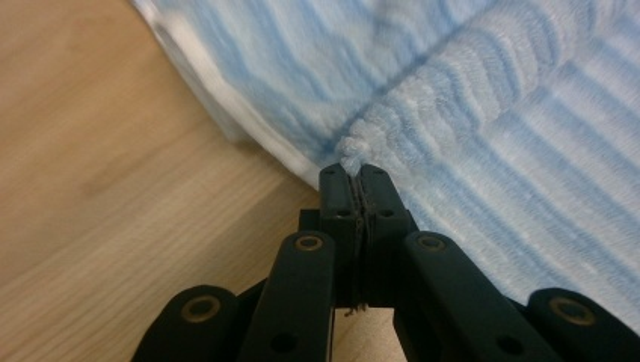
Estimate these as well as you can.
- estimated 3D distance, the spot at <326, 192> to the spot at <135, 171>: 8 centimeters.
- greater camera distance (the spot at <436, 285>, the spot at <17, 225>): The spot at <17, 225>.
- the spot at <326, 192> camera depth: 9 centimeters.
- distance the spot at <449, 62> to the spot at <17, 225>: 17 centimeters.
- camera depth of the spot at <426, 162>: 12 centimeters.
